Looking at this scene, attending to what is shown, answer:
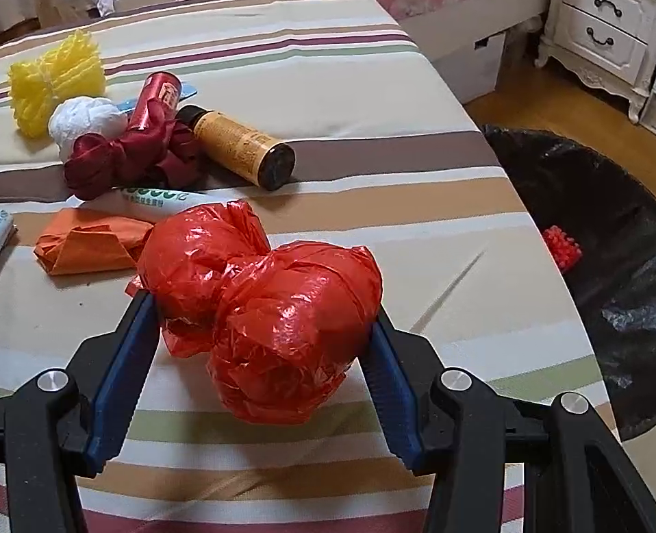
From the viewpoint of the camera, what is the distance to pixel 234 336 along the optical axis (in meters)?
0.093

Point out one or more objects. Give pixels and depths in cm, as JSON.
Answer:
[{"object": "red plastic bag", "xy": [276, 301], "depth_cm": 9.5}]

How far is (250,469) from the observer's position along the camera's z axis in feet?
0.408

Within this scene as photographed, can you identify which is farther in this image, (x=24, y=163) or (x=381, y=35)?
(x=381, y=35)

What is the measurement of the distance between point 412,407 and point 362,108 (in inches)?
7.65

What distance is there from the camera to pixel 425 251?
17.6cm

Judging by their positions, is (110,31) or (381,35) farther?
(110,31)

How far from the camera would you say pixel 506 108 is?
133.5 cm

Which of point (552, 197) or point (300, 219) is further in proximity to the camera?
point (552, 197)

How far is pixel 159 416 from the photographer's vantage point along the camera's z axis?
0.435 feet

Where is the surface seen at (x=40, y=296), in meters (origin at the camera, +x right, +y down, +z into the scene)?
(-0.125, 0.018, 0.156)

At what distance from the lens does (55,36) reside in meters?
0.327

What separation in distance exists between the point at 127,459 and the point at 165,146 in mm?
134

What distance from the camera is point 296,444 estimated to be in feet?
0.427

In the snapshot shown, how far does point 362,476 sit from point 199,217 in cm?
9.7

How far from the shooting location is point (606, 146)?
1237mm

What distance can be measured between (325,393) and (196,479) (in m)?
0.059

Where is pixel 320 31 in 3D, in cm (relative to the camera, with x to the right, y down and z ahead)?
(-0.1, -18.4, 29.7)
